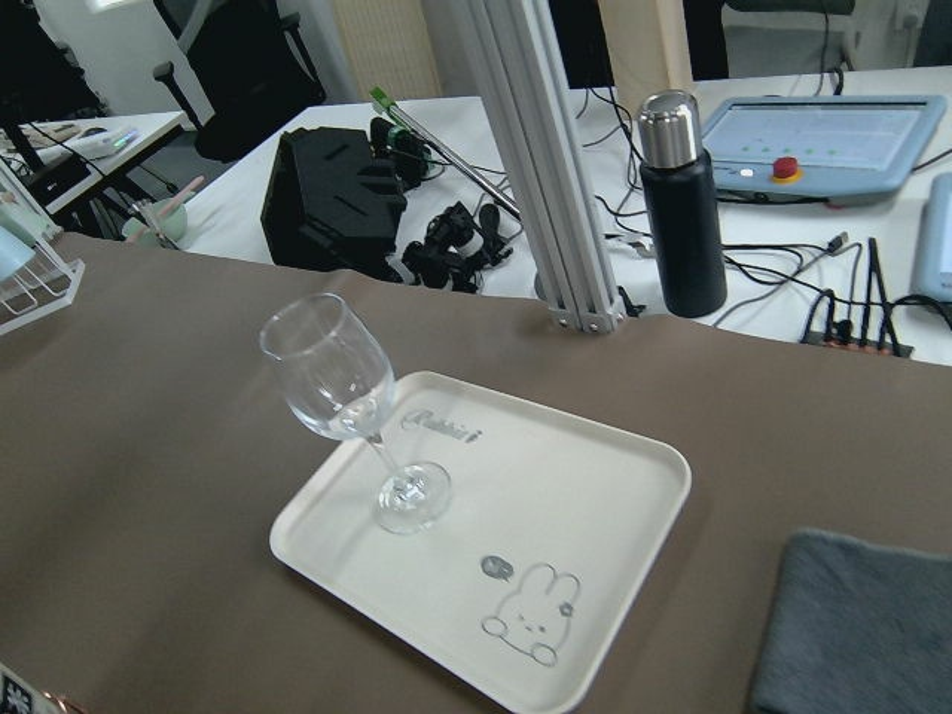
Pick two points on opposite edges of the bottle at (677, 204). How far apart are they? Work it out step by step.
Physical span: about 6.9 cm
Edge pixels: (647, 209), (716, 198)
Span in pixels = sqrt((716 - 647)^2 + (209 - 198)^2) = 70 px
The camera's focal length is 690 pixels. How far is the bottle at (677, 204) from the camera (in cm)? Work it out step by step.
Depth = focal length * physical span / span in pixels = 690 * 6.9 / 70 = 68.0 cm
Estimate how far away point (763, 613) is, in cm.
42.5
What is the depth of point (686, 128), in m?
0.65
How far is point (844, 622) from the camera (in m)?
0.40
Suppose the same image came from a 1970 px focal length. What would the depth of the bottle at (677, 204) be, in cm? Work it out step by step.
Depth = focal length * physical span / span in pixels = 1970 * 6.9 / 70 = 194.2 cm
